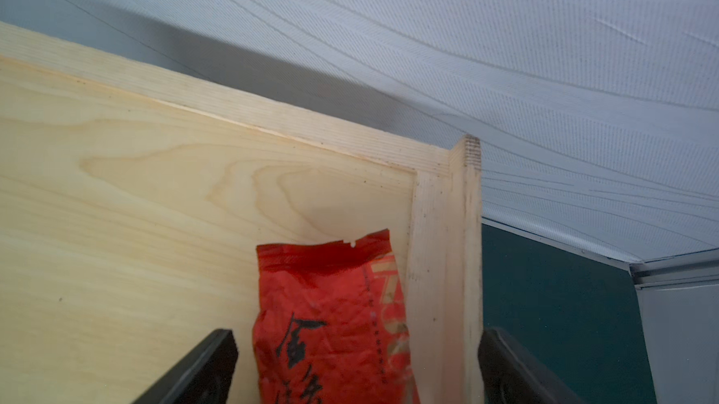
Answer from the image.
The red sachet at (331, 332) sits 1.0 cm from the gripper's fingertips.
